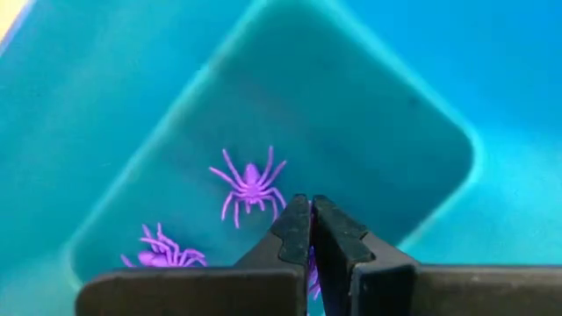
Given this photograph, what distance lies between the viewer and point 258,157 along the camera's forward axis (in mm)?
122

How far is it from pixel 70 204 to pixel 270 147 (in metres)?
0.10

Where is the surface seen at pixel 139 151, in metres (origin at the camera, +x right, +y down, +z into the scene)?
(-0.066, -0.003, 0.126)

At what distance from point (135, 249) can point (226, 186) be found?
0.179ft

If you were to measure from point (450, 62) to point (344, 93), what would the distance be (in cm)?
4.2

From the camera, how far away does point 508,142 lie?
0.11 meters

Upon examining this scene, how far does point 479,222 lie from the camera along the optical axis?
117 mm

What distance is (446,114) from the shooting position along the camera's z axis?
0.11 metres

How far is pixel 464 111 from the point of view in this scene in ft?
0.37

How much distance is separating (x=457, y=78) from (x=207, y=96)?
101mm

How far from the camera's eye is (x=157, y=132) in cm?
12.5

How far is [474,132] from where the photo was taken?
4.45 inches

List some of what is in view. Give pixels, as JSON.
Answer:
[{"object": "purple spider", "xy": [311, 269]}]

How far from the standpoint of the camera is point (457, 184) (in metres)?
0.12

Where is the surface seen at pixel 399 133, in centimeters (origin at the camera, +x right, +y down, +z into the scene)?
(4.6, -1.0, 11.5)
